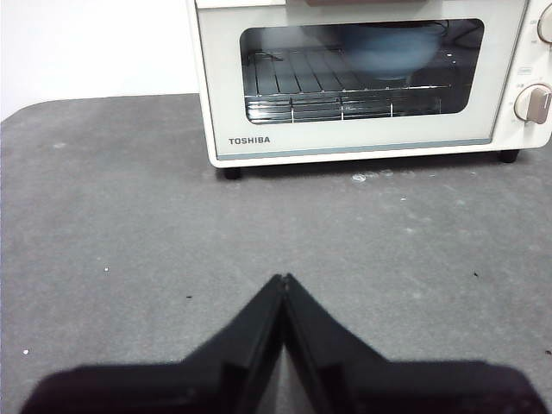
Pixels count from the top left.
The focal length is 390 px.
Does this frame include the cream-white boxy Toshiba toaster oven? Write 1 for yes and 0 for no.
1
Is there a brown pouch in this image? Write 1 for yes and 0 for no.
0
